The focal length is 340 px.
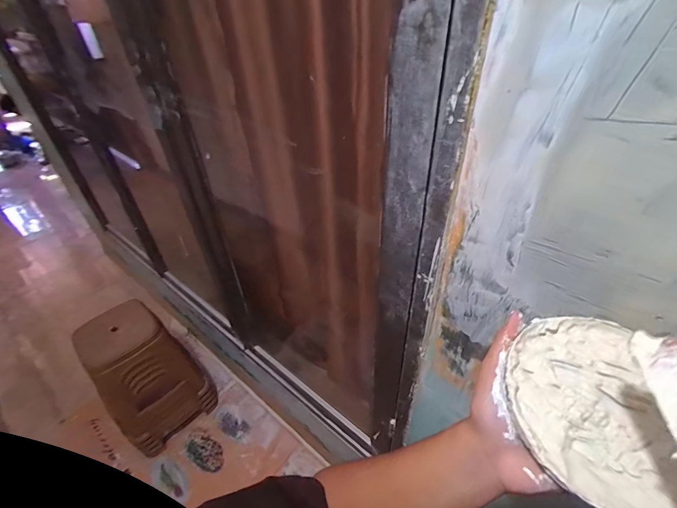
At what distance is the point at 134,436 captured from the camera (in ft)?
4.41

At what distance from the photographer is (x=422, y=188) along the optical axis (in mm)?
461

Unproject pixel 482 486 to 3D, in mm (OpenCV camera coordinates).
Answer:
(118, 191, 279)

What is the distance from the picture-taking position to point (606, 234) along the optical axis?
33.7 centimetres

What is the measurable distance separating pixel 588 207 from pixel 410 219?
21.9 centimetres

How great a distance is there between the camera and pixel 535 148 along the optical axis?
33.7 centimetres

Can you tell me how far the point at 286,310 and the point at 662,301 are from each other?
1.52 meters

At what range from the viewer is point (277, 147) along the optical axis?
3.759 feet

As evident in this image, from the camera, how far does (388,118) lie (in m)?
0.44

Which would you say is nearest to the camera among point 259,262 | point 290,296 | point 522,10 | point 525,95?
point 522,10

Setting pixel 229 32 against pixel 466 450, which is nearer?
pixel 466 450

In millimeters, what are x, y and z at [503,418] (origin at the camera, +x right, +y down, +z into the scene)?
(134, 133, 275)

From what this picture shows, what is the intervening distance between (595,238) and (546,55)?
7.24 inches

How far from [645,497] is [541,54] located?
349 mm

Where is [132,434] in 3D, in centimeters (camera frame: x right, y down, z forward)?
(-81.2, 71.2, 133.6)

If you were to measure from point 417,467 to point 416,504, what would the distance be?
0.03 meters

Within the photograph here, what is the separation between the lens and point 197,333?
6.141ft

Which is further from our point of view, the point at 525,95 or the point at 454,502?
the point at 525,95

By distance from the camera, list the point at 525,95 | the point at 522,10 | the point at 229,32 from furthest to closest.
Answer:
the point at 229,32
the point at 525,95
the point at 522,10

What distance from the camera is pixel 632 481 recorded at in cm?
24.2

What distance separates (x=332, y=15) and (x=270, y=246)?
942 millimetres

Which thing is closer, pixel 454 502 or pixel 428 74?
pixel 454 502

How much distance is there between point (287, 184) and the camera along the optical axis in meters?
1.30
